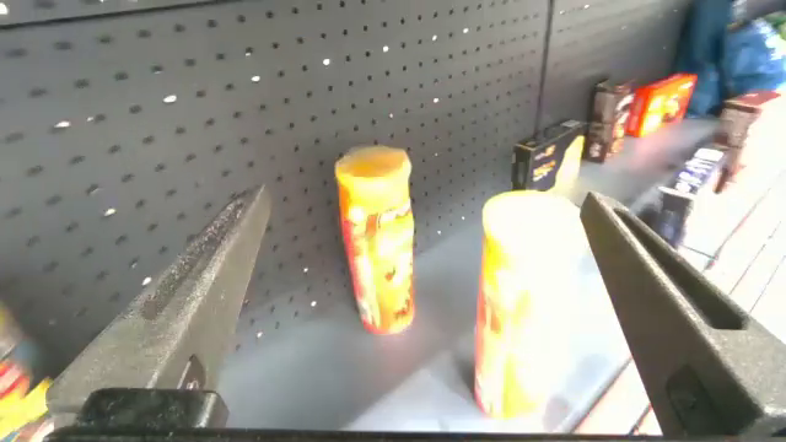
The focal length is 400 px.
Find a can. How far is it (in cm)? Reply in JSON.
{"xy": [375, 167], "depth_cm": 38.0}
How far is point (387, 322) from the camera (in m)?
0.466
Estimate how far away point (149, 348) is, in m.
0.071
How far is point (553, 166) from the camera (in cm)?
72.2
